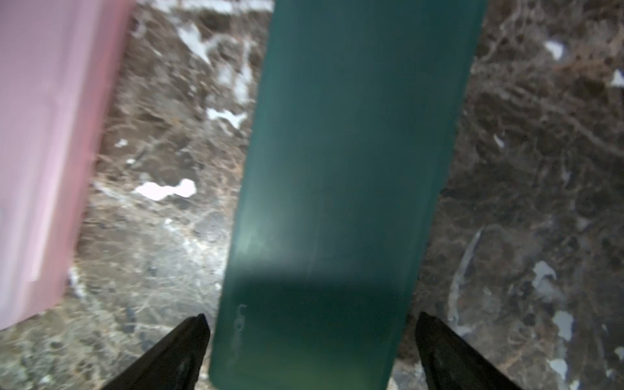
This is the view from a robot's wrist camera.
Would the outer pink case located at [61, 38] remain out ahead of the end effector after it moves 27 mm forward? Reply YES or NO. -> YES
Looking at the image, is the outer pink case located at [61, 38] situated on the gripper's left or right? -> Left, judging by the image.
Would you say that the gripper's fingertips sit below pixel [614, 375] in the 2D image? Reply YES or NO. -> NO.
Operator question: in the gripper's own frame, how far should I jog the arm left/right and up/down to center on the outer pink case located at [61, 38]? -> It's 103 mm left and 103 mm up.
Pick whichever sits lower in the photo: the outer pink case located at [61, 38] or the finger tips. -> The finger tips are lower in the photo.
